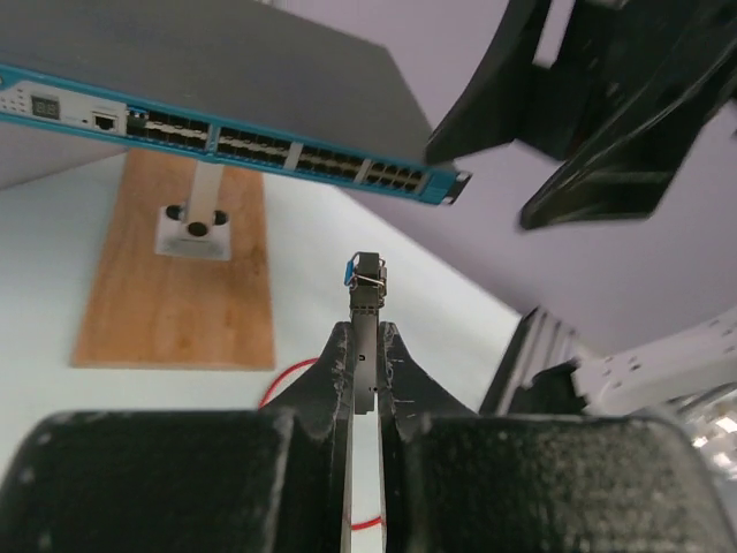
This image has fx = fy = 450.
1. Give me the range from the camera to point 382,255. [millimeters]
813 mm
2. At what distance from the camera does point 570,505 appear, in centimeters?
3.0 cm
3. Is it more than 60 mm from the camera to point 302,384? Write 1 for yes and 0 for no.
1
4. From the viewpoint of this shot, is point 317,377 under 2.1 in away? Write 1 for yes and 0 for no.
0
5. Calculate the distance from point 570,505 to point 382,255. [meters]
0.785 m
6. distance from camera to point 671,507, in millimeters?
30 mm
